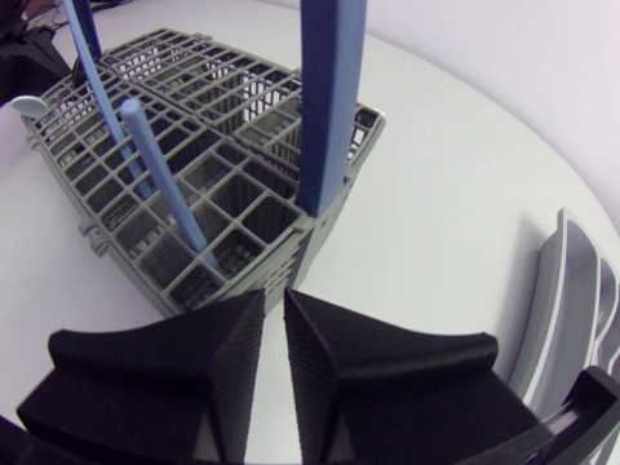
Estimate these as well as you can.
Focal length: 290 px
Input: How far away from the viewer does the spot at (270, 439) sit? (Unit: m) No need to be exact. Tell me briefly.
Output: The depth of the spot at (270, 439) is 0.17 m.
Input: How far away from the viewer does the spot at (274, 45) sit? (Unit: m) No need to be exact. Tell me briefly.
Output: The depth of the spot at (274, 45) is 0.41 m.
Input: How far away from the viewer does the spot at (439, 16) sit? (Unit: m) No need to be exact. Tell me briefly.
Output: The depth of the spot at (439, 16) is 0.40 m.
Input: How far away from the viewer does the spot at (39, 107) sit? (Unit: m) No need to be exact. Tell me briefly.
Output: The depth of the spot at (39, 107) is 0.13 m.
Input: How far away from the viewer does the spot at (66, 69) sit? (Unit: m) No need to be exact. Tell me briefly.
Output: The depth of the spot at (66, 69) is 0.15 m.
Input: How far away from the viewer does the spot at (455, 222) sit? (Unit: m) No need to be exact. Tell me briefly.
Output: The depth of the spot at (455, 222) is 0.28 m.
